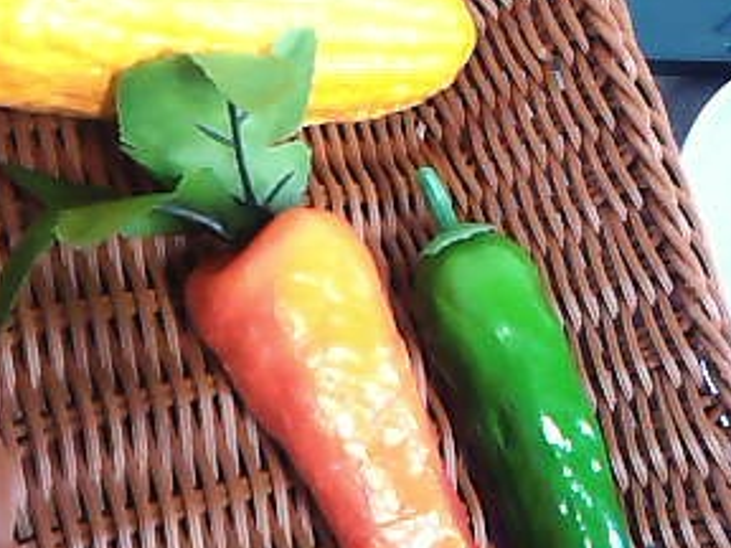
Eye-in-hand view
From this vantage point, how far off is the spot at x=521, y=475? A rough figure will do. Write numbers in words.
Answer:
Eleven inches
How far off is the spot at x=722, y=384 from whoever took this picture? A rough figure will do. Write numbers in words.
Answer:
Eleven inches
Depth reading at the spot at x=267, y=544? A rough figure will do. Write numbers in words.
Answer:
Ten inches
How far does the camera sit from the spot at x=478, y=437? A rough figure will do. Write numbers in words.
Answer:
Eleven inches
Need depth of the spot at x=41, y=518 from the camera. A rough figure will do. Write numbers in words.
Answer:
Nine inches
